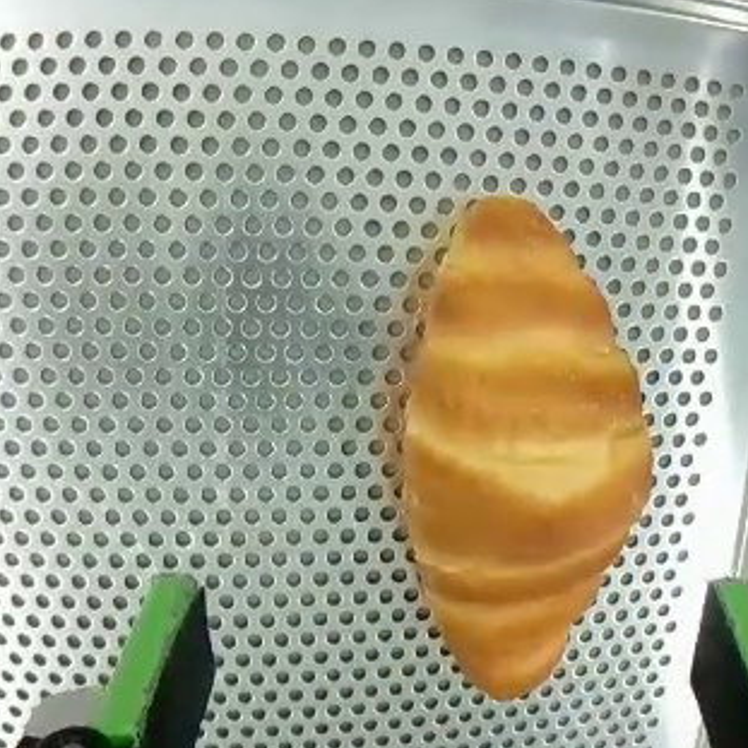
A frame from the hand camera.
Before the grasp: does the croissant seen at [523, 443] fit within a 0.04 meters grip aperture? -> no
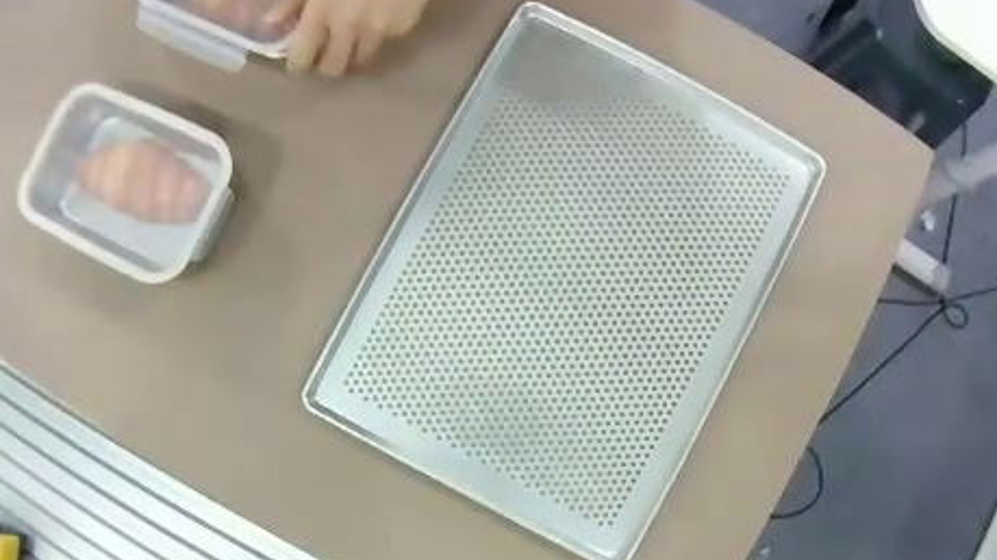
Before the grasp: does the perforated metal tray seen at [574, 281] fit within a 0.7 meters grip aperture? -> yes
